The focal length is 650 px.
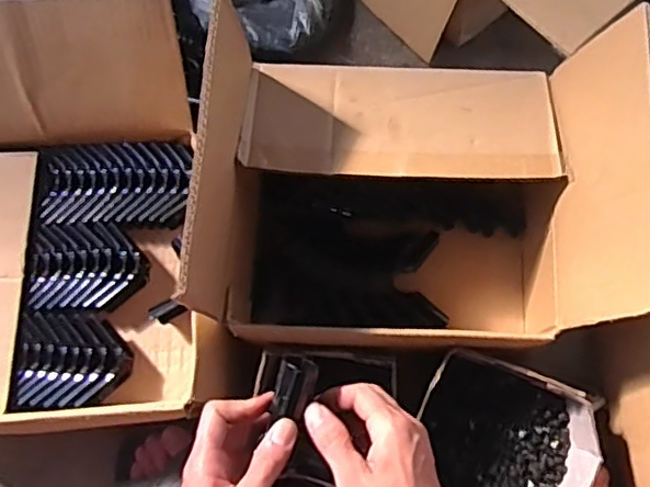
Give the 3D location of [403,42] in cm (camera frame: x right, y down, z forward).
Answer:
(9.9, -25.1, 79.5)

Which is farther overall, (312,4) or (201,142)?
(312,4)

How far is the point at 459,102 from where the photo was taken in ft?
2.100

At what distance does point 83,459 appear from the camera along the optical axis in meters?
0.718

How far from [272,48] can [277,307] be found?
32.9 cm

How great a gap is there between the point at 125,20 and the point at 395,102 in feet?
0.877

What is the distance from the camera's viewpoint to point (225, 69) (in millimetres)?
565

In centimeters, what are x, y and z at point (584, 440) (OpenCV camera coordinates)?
(25.4, 19.2, 62.0)

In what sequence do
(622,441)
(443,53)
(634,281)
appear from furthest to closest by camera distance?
(443,53)
(622,441)
(634,281)

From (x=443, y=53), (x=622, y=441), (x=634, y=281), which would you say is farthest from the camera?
(x=443, y=53)

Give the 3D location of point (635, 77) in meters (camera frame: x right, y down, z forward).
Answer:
(0.256, -0.137, 0.514)

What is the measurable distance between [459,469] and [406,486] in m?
0.283

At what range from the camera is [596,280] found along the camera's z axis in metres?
0.541

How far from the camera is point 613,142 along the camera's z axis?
21.11 inches

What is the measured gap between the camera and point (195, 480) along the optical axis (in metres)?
0.451

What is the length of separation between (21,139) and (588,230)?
56.0 cm

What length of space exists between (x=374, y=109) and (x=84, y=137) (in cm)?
30.1

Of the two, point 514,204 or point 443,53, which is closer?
point 514,204

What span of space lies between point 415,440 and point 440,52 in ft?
1.725

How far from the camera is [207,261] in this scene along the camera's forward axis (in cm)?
54.7

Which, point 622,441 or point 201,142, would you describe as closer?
point 201,142

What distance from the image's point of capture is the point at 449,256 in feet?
2.378

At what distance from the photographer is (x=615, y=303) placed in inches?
20.33
